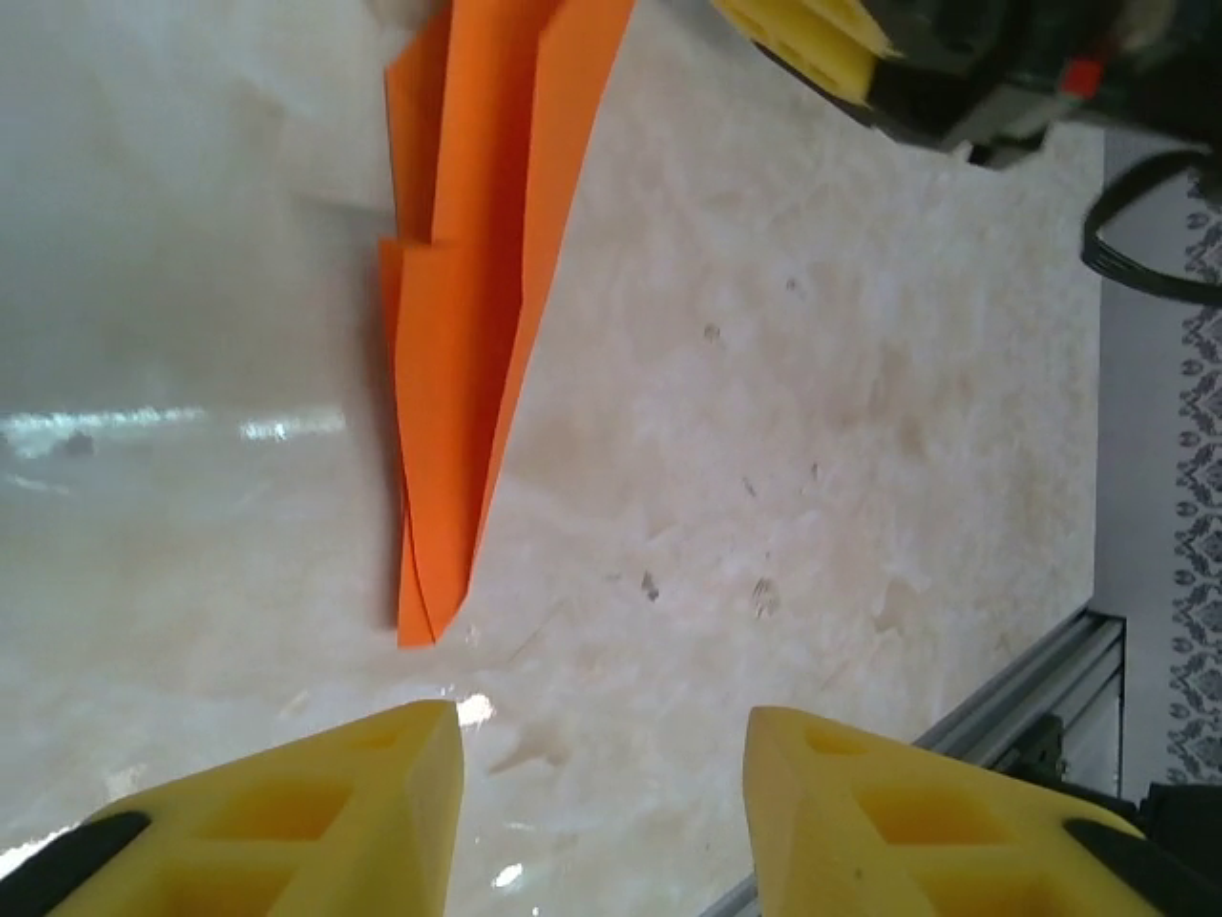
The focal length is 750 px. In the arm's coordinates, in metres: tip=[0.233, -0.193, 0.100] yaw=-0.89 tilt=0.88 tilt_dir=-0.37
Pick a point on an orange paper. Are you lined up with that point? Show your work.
Orange paper: at (493, 94)
Where the gripper would land, going straight down: (292, 610)
Offset right in the picture ~ 0.047 m
Offset up in the picture ~ 0.117 m
Picture right, in the arm's axes = (cos(yaw), sin(yaw)) = (cos(-0.89), sin(-0.89)) = (0.629, -0.777)
Picture up, in the arm's axes = (-sin(yaw), cos(yaw)) = (0.777, 0.629)
Move = offset right * picture right + offset up * picture up = 0.047 * (0.629, -0.777) + 0.117 * (0.777, 0.629) = (0.120, 0.037) m
Goal = tip + move = (0.233, -0.193) + (0.120, 0.037) = (0.353, -0.156) m
Distance to move = sqrt(0.120**2 + 0.037**2) = 0.126 m
Lined up (within 0.02 m)? 0.126 >= 0.02, so no
